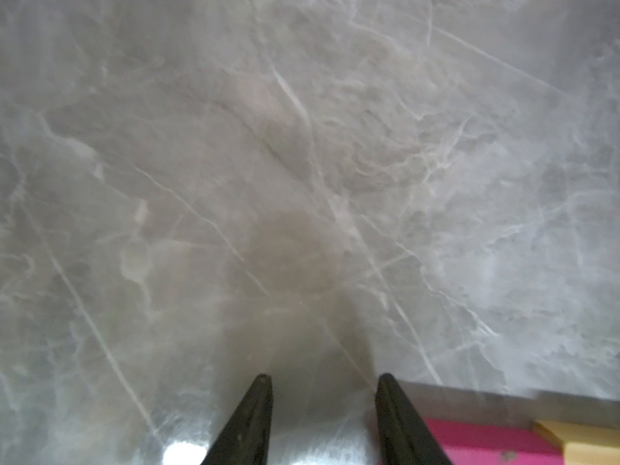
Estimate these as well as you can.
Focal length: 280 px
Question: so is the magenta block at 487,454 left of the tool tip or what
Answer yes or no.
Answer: No.

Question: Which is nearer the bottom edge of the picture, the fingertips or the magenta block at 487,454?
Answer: The magenta block at 487,454.

